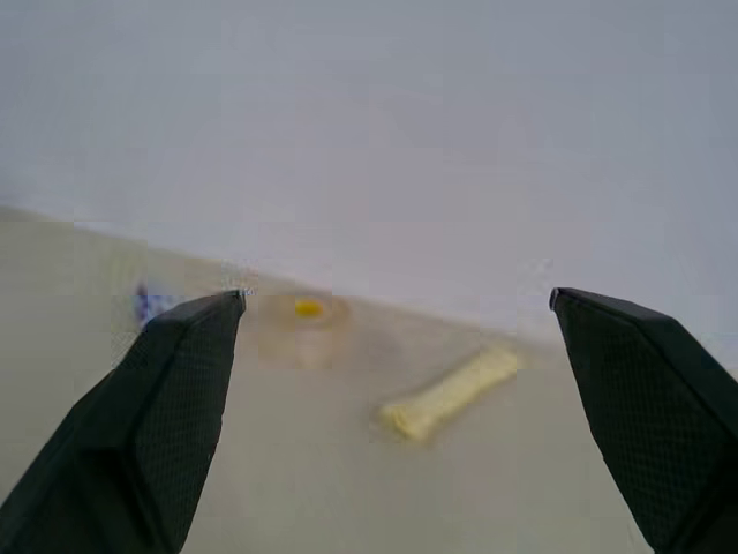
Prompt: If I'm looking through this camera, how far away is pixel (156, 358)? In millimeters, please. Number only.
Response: 67

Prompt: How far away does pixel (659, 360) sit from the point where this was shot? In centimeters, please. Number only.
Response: 6.8

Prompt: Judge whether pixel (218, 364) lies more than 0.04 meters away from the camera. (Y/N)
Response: Y

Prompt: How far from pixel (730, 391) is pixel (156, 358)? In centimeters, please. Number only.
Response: 8.1

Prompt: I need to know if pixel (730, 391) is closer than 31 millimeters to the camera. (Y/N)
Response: N

